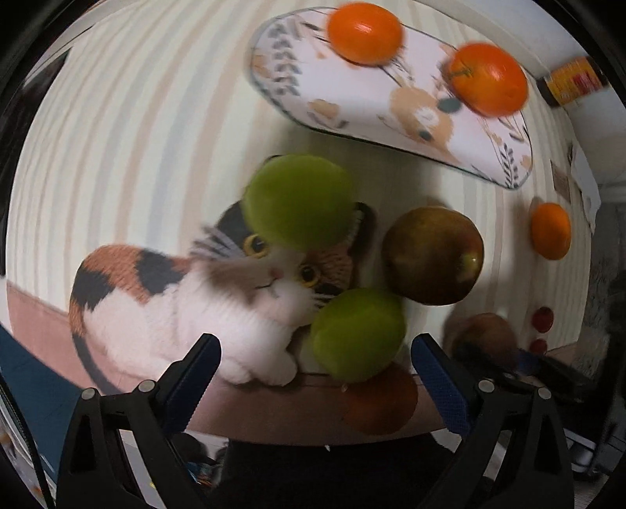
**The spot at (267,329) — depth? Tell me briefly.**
From the viewpoint of this photo, the spot at (267,329) is 15.9 cm away.

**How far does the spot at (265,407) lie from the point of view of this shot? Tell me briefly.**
From the viewpoint of this photo, the spot at (265,407) is 16.3 cm away.

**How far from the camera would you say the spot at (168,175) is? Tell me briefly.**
The depth of the spot at (168,175) is 14.4 cm.

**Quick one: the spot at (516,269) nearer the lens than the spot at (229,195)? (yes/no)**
No.

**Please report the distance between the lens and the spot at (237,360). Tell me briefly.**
Seen from the camera, the spot at (237,360) lies at a depth of 15.8 cm.

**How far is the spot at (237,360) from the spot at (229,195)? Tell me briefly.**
The 3D distance between the spot at (237,360) and the spot at (229,195) comes to 11.6 cm.

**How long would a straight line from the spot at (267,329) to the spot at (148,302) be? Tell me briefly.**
The spot at (148,302) lies at a distance from the spot at (267,329) of about 9.5 cm.

